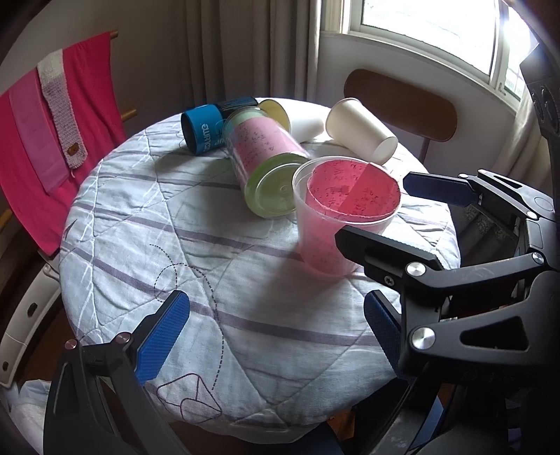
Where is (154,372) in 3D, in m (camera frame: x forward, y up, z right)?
(0.066, -0.061, -0.051)

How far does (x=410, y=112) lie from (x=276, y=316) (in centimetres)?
81.9

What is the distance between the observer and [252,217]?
0.644 ft

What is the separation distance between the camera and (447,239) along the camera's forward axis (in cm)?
18.1

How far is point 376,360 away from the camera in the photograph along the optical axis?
114 millimetres

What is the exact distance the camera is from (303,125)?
0.818 feet

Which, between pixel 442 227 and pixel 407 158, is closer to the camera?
pixel 442 227

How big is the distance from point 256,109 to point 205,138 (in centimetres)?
7.4

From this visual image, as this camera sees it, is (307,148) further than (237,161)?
Yes

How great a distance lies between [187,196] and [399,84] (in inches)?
31.73

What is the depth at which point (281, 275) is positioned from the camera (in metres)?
0.158

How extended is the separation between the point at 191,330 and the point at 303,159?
0.488 ft

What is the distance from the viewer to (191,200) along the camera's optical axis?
21.1 centimetres

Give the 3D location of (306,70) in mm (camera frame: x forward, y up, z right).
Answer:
(683, 637, 125)

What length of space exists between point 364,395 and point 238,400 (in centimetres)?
8.0

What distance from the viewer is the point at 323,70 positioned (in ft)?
2.349

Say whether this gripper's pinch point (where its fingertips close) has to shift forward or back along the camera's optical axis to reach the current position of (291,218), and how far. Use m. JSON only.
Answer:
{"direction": "forward", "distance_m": 0.065}

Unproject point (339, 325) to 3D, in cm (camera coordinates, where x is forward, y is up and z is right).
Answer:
(13.1, -6.4, 4.3)

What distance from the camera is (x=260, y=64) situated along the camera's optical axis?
739 millimetres

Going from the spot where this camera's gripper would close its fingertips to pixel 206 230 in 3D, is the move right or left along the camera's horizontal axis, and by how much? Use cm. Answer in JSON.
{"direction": "left", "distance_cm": 6.1}

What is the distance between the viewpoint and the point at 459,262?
0.559 feet

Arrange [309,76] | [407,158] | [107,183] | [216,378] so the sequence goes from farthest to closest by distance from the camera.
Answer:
[309,76], [407,158], [107,183], [216,378]

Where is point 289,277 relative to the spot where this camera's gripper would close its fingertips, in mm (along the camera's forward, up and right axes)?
(26, 0, 11)

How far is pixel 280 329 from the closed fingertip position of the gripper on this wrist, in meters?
0.030

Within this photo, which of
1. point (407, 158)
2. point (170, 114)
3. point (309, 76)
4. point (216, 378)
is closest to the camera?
point (216, 378)

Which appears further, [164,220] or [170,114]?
[170,114]

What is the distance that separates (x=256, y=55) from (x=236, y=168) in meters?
0.880
